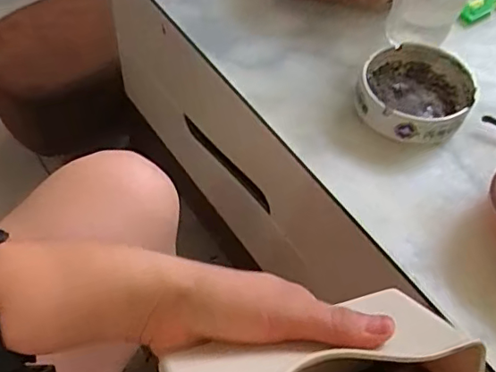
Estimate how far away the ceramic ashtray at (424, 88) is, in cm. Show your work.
Edge pixels: (355, 94), (478, 94)
Physical span ~ 11.2 cm
Span in the image = 478 - 355 = 123 px
Focal length ~ 530 px
Distance = focal length * physical span / span in the image = 530 * 11.2 / 123 = 48.3 cm
